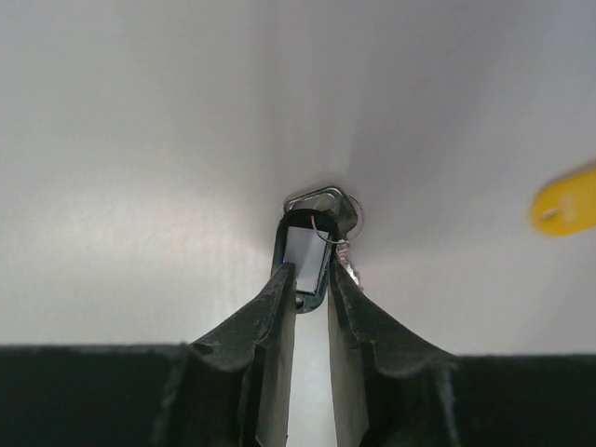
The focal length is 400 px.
(1) What depth would a depth sensor at the camera report for the surface at (584, 33)? I need it in inches. Reply in plain English.
Solution: From the lens, the surface at (584, 33) is about 4.3 inches away.
(2) What depth would a depth sensor at the camera report for the surface at (139, 426)? I need it in inches. Reply in plain English.
Solution: From the lens, the surface at (139, 426) is about 1.2 inches away.
(3) What depth would a depth sensor at the camera report for the surface at (142, 311)? I need it in inches. Reply in plain English.
Solution: From the lens, the surface at (142, 311) is about 6.5 inches away.
(4) What depth would a depth sensor at the camera report for the surface at (399, 118)? I need it in inches. Reply in plain English.
Solution: From the lens, the surface at (399, 118) is about 4.9 inches away.
(5) What depth would a depth sensor at the camera report for the surface at (541, 153)? I need it in inches. Reply in plain English.
Solution: From the lens, the surface at (541, 153) is about 5.1 inches away.
(6) What depth would a depth sensor at the camera report for the surface at (136, 147)? I need it in inches. Reply in plain English.
Solution: From the lens, the surface at (136, 147) is about 5.1 inches away.
